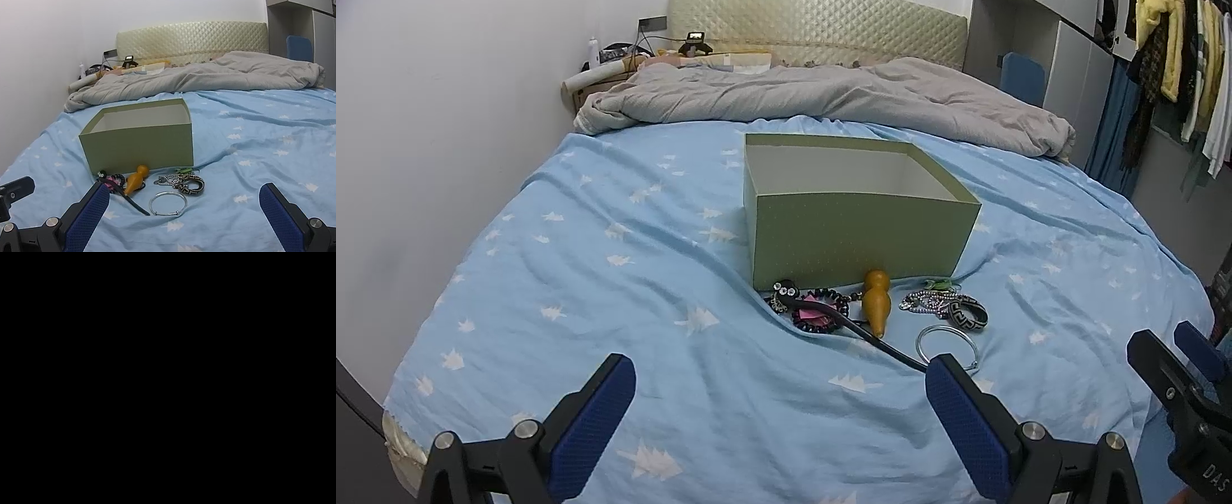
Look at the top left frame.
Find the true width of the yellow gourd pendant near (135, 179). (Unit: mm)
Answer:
34 mm
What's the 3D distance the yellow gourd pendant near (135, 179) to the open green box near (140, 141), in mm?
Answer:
77 mm
